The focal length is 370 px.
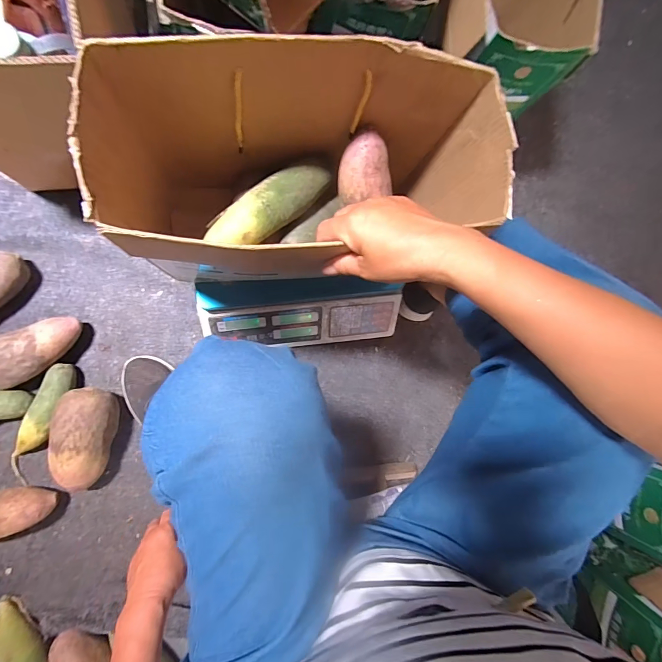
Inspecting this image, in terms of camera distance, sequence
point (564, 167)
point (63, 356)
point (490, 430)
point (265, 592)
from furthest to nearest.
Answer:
point (564, 167), point (63, 356), point (490, 430), point (265, 592)

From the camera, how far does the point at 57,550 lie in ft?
2.022

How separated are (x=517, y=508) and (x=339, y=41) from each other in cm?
44.1

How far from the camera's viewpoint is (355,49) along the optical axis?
345 mm

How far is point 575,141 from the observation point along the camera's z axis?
31.16 inches

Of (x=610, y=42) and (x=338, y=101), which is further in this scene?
(x=610, y=42)

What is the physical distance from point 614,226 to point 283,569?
0.922 metres

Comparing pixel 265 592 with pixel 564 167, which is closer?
pixel 265 592

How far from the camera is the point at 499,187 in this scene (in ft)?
1.200

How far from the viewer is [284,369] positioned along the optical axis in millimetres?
229

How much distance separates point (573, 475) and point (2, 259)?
0.767 metres

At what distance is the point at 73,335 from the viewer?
594 millimetres

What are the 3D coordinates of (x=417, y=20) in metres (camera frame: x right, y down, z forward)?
(0.113, -0.403, 0.507)

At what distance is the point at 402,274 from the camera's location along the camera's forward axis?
29.8cm

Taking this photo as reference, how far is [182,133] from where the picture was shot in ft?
1.409

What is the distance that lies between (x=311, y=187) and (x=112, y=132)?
8.40 inches

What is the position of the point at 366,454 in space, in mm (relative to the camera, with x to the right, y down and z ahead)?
(67, 231, 685)

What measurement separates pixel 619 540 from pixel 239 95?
2.976 feet

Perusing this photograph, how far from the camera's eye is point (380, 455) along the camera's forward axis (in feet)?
2.265

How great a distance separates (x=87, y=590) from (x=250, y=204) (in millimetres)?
675

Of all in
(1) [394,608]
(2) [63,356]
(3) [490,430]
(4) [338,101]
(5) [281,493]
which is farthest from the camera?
(2) [63,356]

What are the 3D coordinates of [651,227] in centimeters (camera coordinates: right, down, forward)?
(69.4, -22.2, 81.8)

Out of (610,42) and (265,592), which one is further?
(610,42)
